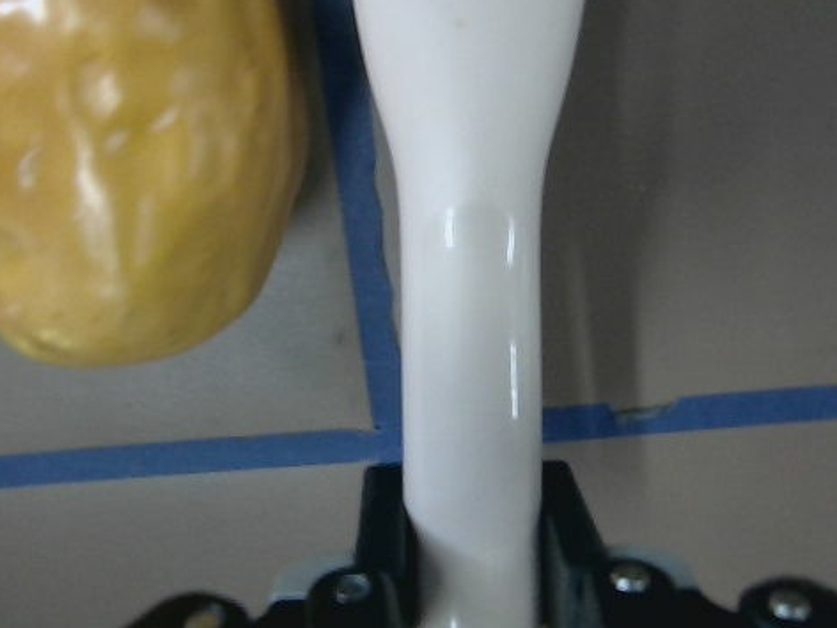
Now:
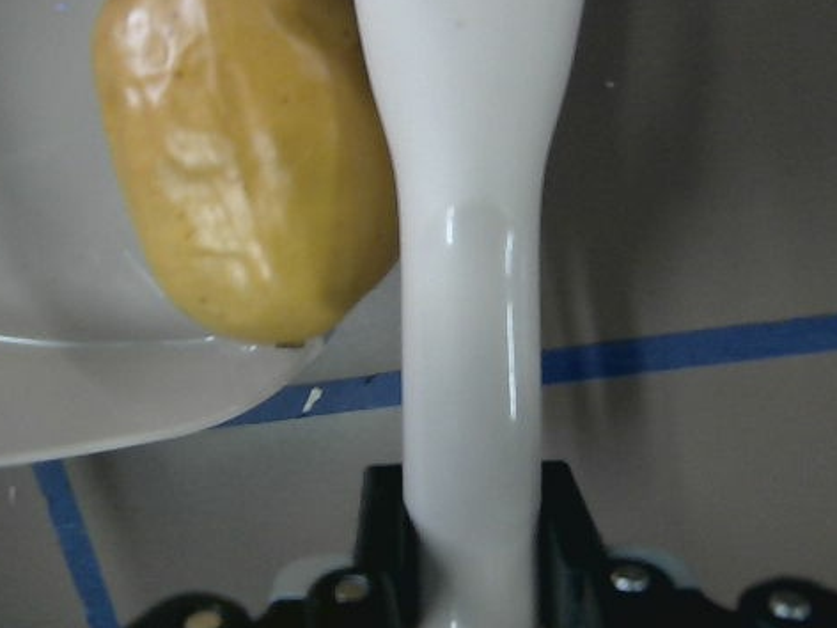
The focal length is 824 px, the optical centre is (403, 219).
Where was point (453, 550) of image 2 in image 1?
moved
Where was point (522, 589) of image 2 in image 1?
moved
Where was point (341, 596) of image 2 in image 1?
on the gripper
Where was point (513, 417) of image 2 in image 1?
moved
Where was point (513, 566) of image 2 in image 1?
moved
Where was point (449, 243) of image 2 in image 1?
moved
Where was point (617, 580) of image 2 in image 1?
on the gripper
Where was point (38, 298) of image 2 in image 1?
out of view
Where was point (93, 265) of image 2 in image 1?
out of view
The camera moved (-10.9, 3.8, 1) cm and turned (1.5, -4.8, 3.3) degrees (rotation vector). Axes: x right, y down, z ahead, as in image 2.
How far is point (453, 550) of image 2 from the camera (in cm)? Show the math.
In image 1: it moved, so can't triangulate
Estimated depth ≈ 12.8 cm
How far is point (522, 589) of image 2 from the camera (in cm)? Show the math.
In image 1: it moved, so can't triangulate
Estimated depth ≈ 13.1 cm
